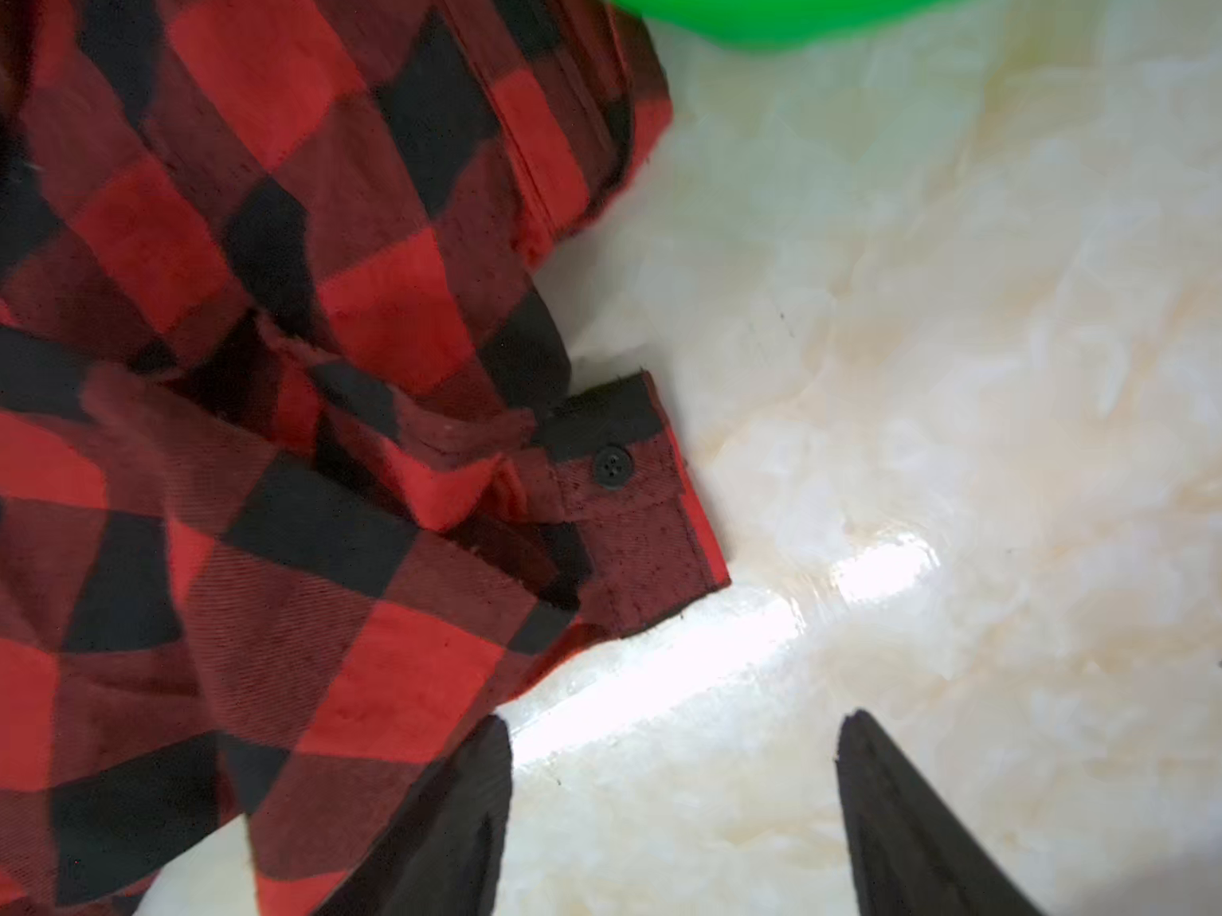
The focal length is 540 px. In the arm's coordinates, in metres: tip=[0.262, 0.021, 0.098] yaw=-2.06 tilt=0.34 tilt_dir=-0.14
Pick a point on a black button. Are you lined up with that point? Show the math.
Black button: pixel (612, 459)
Going straight down, the gripper lands at: (692, 568)
Error right in the image ≈ -0.024 m
Error up in the image ≈ 0.034 m
Image right, in the arm's axes = (cos(yaw), sin(yaw)) = (cos(-2.06), sin(-2.06)) = (-0.470, -0.883)
Image up, in the arm's axes = (-sin(yaw), cos(yaw)) = (0.883, -0.470)
Move = error right × image right + error up × image up = -0.024 × (-0.470, -0.883) + 0.034 × (0.883, -0.470) = (0.041, 0.005) m
New position = tip + move = (0.262, 0.021) + (0.041, 0.005) = (0.303, 0.026) m
Length of the move = √(0.041² + 0.005²) = 0.041 m
Lined up (within 0.02 m)? 0.041 ≥ 0.02, so no
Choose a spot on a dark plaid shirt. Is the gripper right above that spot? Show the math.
Dark plaid shirt: pixel (277, 519)
Going straight down, the gripper lands at: (692, 568)
Error right in the image ≈ -0.099 m
Error up in the image ≈ 0.026 m
Image right, in the arm's axes = (cos(yaw), sin(yaw)) = (cos(-2.06), sin(-2.06)) = (-0.470, -0.883)
Image up, in the arm's axes = (-sin(yaw), cos(yaw)) = (0.883, -0.470)
Move = error right × image right + error up × image up = -0.099 × (-0.470, -0.883) + 0.026 × (0.883, -0.470) = (0.069, 0.075) m
New position = tip + move = (0.262, 0.021) + (0.069, 0.075) = (0.331, 0.096) m
Length of the move = √(0.069² + 0.075²) = 0.102 m
Lined up (within 0.02 m)? 0.102 ≥ 0.02, so no
